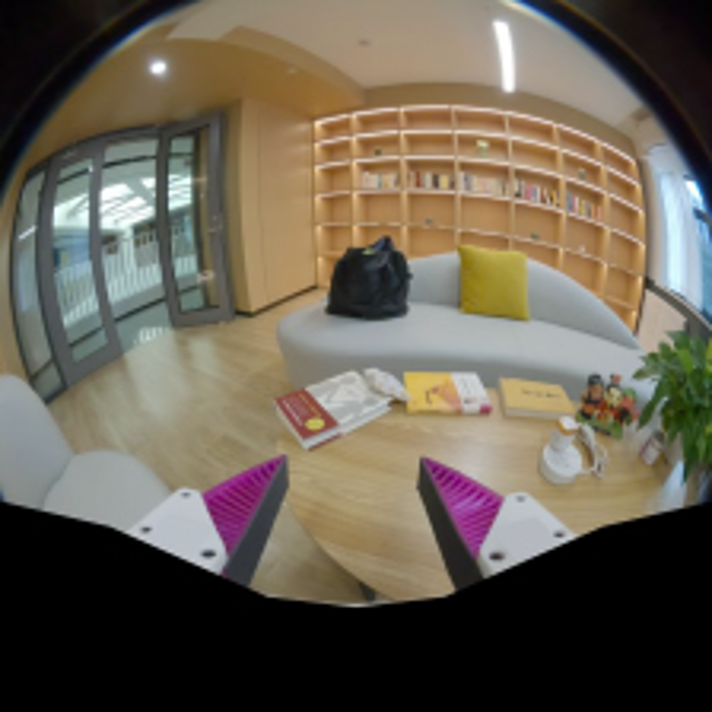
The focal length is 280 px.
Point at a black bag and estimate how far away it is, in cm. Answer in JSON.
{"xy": [370, 281], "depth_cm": 112.9}
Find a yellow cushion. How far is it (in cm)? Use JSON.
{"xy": [494, 281], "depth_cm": 125.6}
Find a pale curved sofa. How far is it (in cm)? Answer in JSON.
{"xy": [446, 325], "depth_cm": 117.4}
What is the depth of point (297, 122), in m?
2.022
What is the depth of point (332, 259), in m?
3.096
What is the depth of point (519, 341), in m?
1.027
